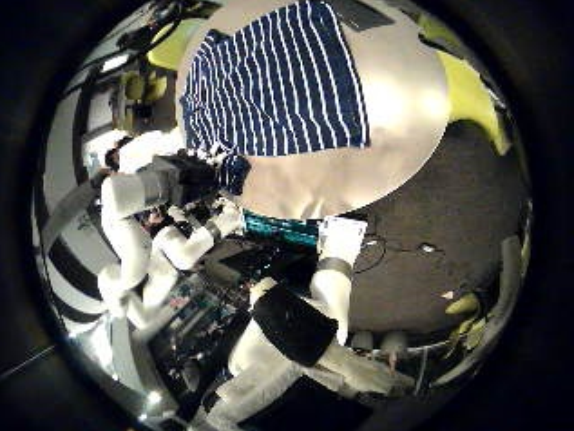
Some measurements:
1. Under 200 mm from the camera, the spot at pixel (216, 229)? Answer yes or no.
no
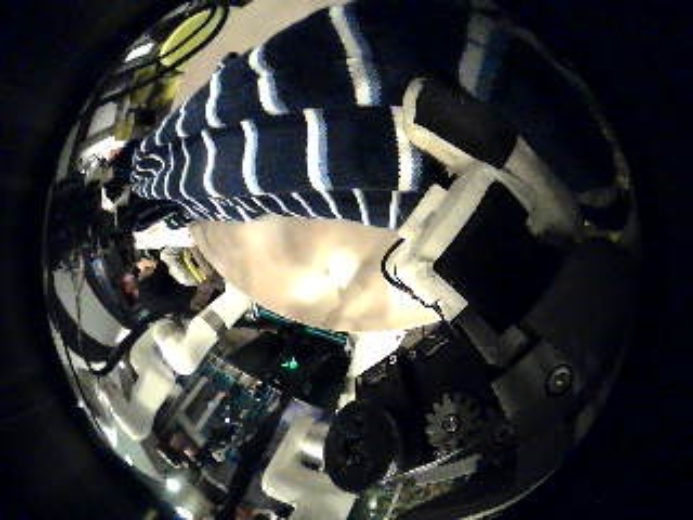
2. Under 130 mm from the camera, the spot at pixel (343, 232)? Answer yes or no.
no
